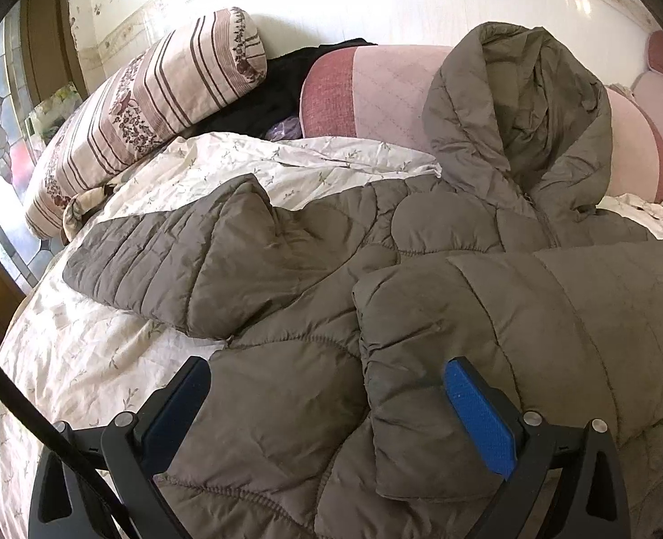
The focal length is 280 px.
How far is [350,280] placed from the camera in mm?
186

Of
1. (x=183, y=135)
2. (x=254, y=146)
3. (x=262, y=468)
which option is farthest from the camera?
(x=183, y=135)

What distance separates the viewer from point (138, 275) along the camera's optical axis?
22.0cm

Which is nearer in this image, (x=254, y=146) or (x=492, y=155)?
(x=492, y=155)

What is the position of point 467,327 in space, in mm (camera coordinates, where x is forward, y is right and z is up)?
(110, 60, -25)

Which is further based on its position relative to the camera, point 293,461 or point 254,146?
point 254,146

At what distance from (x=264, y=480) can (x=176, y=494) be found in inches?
1.98

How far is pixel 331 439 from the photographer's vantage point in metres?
0.113

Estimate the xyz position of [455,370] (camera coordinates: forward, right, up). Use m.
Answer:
(0.094, 0.048, -0.038)

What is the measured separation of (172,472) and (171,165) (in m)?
0.489

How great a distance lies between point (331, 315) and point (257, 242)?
7.4cm

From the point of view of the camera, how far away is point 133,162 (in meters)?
0.425

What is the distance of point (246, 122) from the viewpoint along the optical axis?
17.85 inches

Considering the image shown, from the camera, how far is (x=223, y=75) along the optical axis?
36.1 centimetres

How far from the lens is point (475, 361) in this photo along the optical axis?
0.103 metres

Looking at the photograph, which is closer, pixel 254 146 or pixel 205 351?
pixel 205 351

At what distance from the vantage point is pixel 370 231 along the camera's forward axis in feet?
0.754

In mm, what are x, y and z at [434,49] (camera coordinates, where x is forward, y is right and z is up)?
(324, 168, 358)

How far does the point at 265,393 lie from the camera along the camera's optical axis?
131 mm

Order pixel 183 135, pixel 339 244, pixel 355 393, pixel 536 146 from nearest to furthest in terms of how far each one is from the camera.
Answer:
pixel 355 393 < pixel 339 244 < pixel 536 146 < pixel 183 135

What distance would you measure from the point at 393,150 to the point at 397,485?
15.08 inches

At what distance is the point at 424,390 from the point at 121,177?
0.615m

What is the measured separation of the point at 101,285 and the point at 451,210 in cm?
38.1
